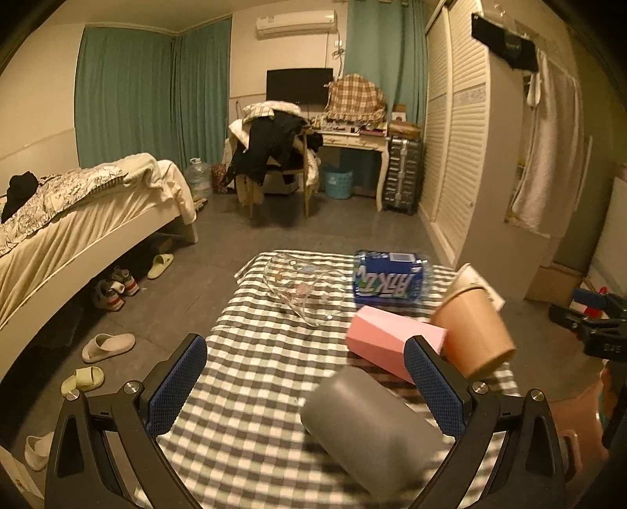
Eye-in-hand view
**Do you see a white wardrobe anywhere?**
Yep

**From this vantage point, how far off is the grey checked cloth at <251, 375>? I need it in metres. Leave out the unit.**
0.231

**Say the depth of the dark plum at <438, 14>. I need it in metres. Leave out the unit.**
Not in this picture

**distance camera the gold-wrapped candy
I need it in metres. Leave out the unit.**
Not in the image

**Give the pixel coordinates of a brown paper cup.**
<474, 328>

